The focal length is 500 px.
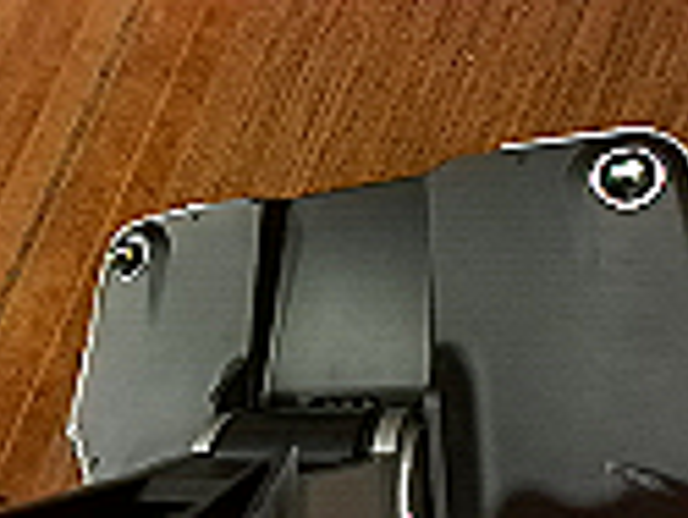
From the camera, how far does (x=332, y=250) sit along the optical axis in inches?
20.67

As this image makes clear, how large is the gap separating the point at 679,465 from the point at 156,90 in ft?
3.417

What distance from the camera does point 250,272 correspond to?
0.536 metres

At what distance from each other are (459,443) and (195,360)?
0.289m

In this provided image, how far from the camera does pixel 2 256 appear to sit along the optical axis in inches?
43.87

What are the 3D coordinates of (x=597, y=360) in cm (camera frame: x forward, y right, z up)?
(36.4, 19.2, -7.8)

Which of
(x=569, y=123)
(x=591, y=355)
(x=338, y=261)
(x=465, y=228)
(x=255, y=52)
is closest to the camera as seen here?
(x=591, y=355)

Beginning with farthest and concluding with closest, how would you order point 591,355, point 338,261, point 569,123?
point 569,123 → point 338,261 → point 591,355

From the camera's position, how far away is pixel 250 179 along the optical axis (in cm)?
88.5

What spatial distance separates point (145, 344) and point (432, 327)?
32.5cm

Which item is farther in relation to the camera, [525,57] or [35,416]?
[35,416]

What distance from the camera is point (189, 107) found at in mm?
979

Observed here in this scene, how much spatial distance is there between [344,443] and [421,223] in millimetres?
219

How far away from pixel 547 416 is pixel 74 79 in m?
1.196

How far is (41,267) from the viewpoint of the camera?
1.057 m

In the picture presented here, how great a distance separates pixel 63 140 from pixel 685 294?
118.0 centimetres

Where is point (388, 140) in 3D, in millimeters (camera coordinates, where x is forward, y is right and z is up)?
(794, 71, 190)

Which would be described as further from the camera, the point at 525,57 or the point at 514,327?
the point at 525,57

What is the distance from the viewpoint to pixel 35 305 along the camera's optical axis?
103.5 centimetres

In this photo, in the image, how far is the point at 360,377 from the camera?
465 millimetres

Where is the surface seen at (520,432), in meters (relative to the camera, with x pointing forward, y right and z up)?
(0.365, 0.133, -0.131)

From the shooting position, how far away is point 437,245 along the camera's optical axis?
0.438 meters

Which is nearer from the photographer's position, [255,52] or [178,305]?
[178,305]
